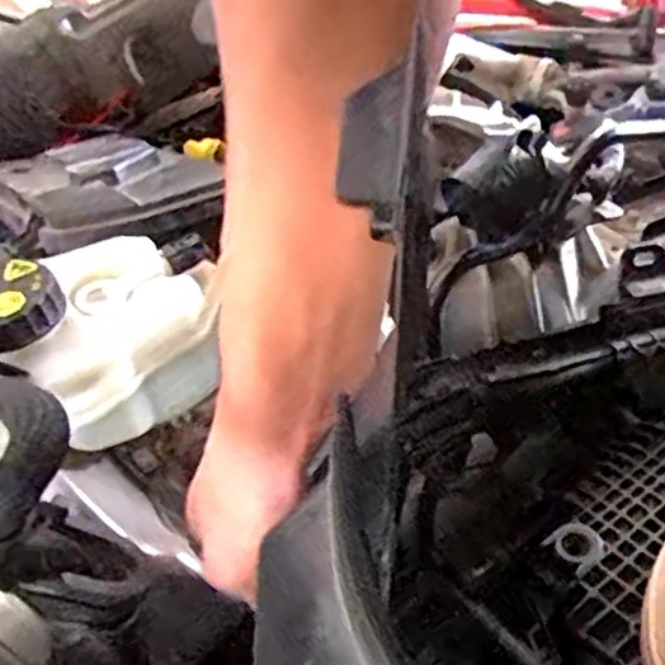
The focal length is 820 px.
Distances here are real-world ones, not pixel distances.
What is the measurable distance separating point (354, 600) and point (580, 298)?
1.550 feet

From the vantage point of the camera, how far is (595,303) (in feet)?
1.874

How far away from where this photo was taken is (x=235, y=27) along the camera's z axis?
0.304m

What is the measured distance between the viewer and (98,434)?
14.63 inches

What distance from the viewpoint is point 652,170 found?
0.648 meters

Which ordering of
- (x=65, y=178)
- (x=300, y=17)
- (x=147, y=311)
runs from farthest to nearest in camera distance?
(x=65, y=178) > (x=147, y=311) > (x=300, y=17)

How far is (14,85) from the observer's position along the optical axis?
0.598 m

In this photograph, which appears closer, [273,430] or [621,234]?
[273,430]

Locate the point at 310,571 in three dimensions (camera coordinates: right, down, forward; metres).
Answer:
(-0.004, 0.039, 0.133)

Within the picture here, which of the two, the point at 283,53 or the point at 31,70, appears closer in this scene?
the point at 283,53

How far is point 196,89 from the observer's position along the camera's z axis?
2.343 ft

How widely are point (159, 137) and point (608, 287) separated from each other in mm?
387

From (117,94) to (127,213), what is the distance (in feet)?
0.698

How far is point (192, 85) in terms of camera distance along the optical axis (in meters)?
0.709

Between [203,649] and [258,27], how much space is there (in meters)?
0.324

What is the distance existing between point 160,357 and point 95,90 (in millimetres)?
326

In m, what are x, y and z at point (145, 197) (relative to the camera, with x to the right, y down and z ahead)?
(-0.107, -0.077, 0.497)

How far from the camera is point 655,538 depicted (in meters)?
0.435

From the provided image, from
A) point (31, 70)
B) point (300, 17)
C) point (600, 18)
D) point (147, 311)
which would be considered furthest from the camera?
point (600, 18)

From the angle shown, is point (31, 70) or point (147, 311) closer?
point (147, 311)

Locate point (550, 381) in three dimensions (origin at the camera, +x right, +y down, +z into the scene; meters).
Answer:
(0.124, 0.028, 0.460)

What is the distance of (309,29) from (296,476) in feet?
0.523

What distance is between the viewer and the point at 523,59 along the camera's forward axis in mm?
772
